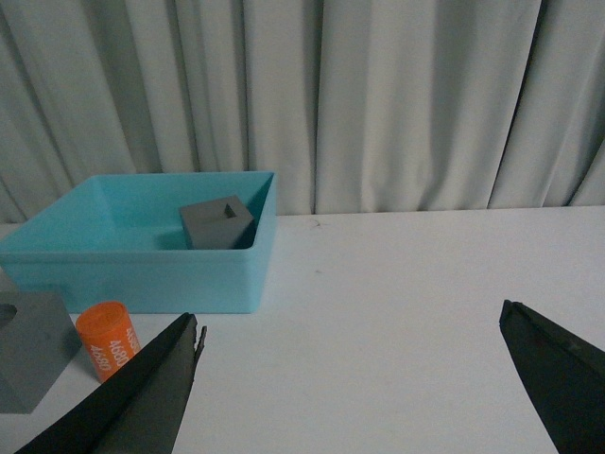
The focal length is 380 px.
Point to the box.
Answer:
(142, 274)

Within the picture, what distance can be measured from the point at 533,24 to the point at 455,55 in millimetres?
103

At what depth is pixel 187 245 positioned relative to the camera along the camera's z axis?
1.866 ft

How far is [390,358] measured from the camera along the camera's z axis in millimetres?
417

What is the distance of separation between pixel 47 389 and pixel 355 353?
332mm

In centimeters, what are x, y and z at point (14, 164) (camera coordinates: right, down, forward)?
(-50.4, -11.8, 65.1)

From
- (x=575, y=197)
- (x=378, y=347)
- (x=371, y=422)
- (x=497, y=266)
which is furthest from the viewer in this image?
(x=575, y=197)

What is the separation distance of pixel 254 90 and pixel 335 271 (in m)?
0.302

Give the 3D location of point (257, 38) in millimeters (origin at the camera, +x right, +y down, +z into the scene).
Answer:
(-65, -277, 537)

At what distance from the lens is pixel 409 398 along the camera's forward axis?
37.3 cm

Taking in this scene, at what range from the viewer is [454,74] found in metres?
0.573

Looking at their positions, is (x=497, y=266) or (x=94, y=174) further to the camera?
(x=94, y=174)

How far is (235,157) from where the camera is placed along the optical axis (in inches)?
25.10

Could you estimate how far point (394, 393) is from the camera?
1.243 ft

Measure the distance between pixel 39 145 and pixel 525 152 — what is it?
2.703 ft

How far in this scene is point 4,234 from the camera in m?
0.692

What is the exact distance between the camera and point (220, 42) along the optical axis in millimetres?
539

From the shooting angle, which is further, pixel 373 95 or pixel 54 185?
pixel 54 185
